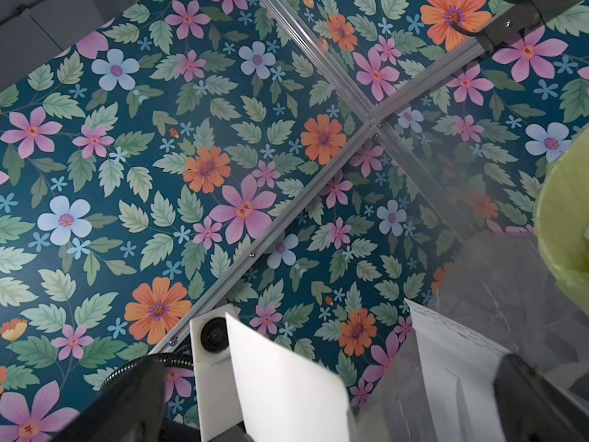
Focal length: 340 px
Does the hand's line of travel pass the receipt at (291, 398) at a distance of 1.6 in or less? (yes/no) yes
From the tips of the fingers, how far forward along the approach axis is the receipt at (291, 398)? about 0.008 m
